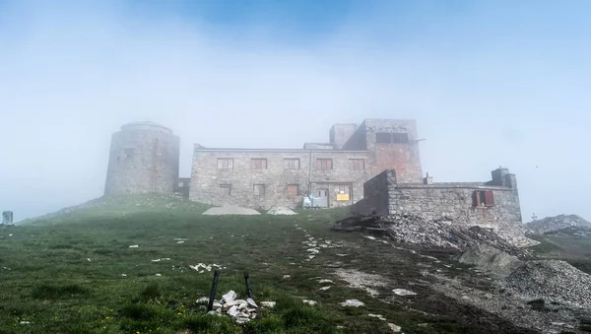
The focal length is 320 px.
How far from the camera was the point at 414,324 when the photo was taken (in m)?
6.98

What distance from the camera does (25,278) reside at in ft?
30.4

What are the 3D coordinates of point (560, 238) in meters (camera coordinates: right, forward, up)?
(24.77, 30.09, -6.71)

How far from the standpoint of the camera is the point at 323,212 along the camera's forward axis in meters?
34.7

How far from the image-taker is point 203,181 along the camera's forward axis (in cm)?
4566

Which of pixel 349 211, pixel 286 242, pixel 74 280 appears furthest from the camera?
pixel 349 211

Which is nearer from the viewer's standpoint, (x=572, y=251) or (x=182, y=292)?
(x=182, y=292)

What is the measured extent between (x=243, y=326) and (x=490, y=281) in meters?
9.28

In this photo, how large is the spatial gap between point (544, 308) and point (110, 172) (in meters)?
54.0

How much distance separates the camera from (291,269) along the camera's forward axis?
12.4 m

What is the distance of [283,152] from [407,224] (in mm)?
28397

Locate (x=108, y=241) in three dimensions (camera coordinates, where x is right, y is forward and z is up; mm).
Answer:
(-9837, 17000, -3945)

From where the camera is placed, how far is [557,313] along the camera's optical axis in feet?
26.9

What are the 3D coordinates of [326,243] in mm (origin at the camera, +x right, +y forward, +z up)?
(1749, 18188, -4332)

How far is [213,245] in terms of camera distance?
56.4 feet

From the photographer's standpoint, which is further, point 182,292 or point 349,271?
point 349,271

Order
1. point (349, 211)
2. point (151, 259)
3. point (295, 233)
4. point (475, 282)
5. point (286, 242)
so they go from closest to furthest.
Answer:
point (475, 282) < point (151, 259) < point (286, 242) < point (295, 233) < point (349, 211)

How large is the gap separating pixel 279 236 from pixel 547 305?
550 inches

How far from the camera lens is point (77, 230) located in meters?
21.2

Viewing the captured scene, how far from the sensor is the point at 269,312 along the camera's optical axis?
7020mm

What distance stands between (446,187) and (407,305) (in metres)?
19.0

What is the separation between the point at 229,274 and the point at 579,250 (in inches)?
1063

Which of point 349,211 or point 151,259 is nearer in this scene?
point 151,259
